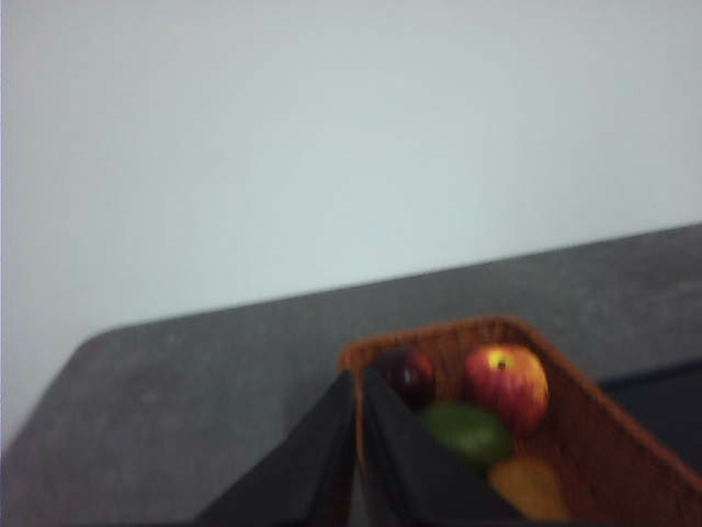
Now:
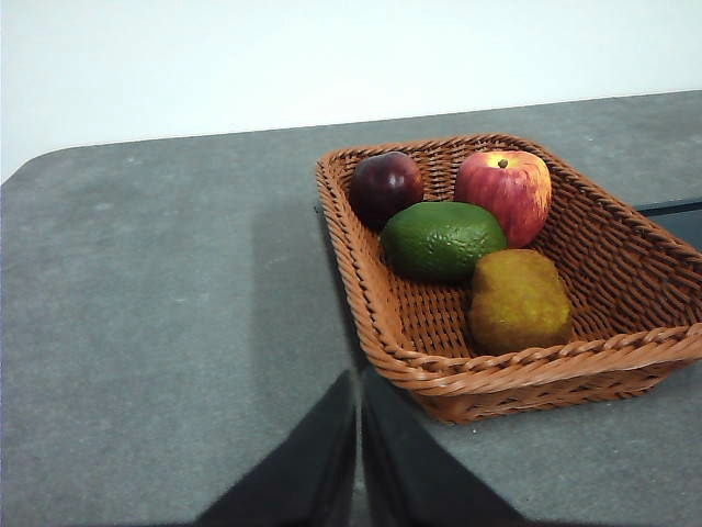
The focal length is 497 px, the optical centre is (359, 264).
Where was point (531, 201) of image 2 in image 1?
[530, 399]
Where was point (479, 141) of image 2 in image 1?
[481, 325]
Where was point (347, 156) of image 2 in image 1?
[366, 349]
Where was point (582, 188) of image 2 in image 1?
[575, 383]
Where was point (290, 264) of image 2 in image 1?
hidden
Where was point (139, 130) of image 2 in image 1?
[178, 307]
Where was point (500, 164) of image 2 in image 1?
[499, 364]
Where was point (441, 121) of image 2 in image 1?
[446, 277]
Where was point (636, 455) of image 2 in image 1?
out of view
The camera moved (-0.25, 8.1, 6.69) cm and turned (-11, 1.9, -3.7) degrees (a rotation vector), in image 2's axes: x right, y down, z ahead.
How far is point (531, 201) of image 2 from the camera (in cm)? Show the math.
Same point in image 1: (530, 399)
Lens distortion: small
With the camera's turn undone = (530, 399) rotated by (11, -1.9, 3.7) degrees = (501, 309)
Disparity in y = 309 - 201 = 108 px
Pixels from centre = 309 - 264 = 45 px
Depth = (focal length * move down - pixels from centre * move ahead) / disparity = (497 * 8.1 - 45 * 6.69) / 108 = (4025.7 - 301.05) / 108 = 3724.65 / 108 = 34.5 cm
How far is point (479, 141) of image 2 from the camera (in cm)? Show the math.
Same point in image 1: (481, 325)
Lens distortion: small
With the camera's turn undone = (481, 325) rotated by (11, -1.9, 3.7) degrees = (462, 236)
Disparity in y = 236 - 141 = 95 px
Pixels from centre = 236 - 264 = -28 px
Depth = (focal length * move down - pixels from centre * move ahead) / disparity = (497 * 8.1 - (-28) * 6.69) / 95 = (4025.7 - (-187.32)) / 95 = 4213.02 / 95 = 44.3 cm
